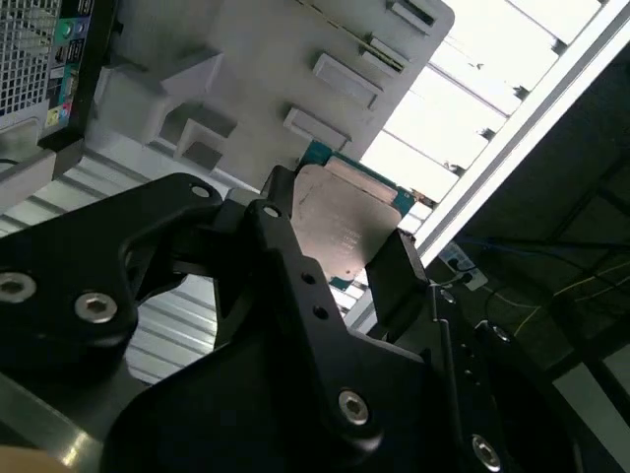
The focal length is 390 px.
> Camera-wise, pixel (317, 136) or pixel (106, 186), which is closer?
pixel (317, 136)
> From where this photo was taken, how far away is pixel (562, 199)?
approx. 1218 mm
> How much is the distance from pixel (317, 136) to pixel (424, 325)?
approx. 245 mm
> Could you tell me how far apart pixel (106, 186) and pixel (148, 107) really are?
approx. 223 mm
> Could you estimate how far pixel (470, 236) is from the camera?
approx. 1301 mm
> I'd like the distance from the camera to pixel (424, 325).
approx. 109 mm
